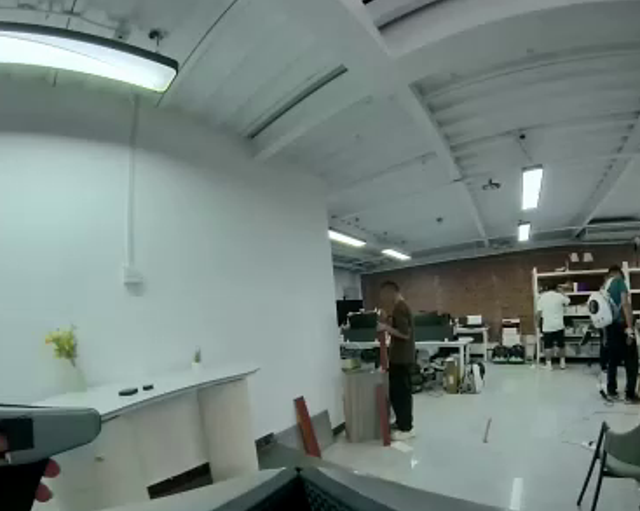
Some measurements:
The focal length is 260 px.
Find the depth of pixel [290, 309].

2243 millimetres

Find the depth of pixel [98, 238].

1221 millimetres

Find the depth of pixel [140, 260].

1379 millimetres

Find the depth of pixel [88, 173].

1241 millimetres

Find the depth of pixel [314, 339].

2396 millimetres

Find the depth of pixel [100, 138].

1328 millimetres

